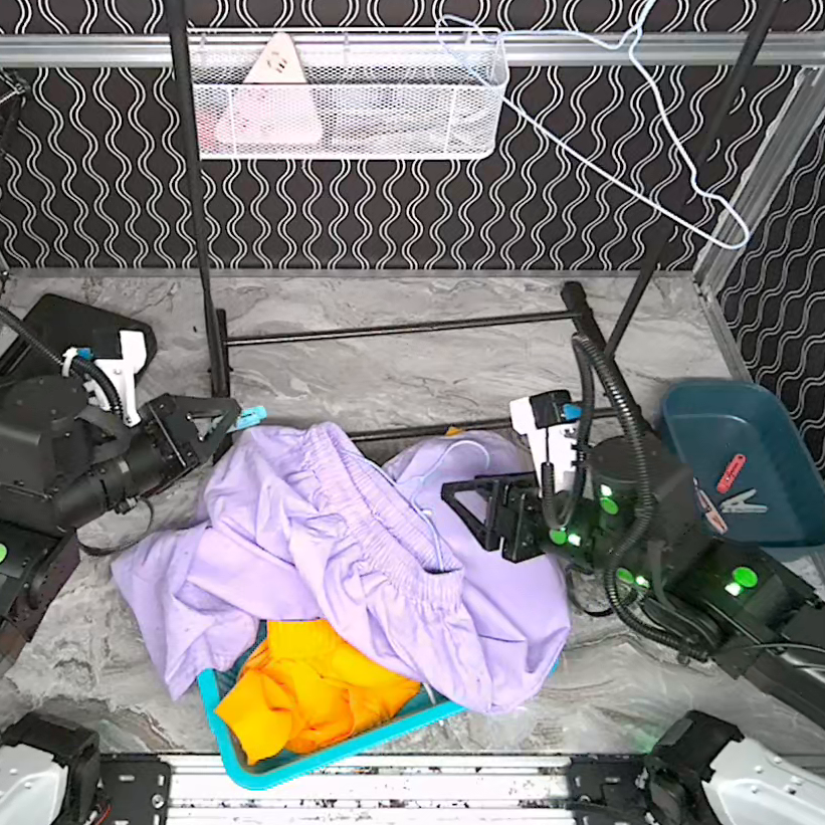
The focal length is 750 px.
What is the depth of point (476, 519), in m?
0.689
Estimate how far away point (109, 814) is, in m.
0.748
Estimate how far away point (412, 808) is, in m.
0.772
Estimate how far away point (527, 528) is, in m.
0.633
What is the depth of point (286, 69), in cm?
90.0
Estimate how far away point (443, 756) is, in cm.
79.4
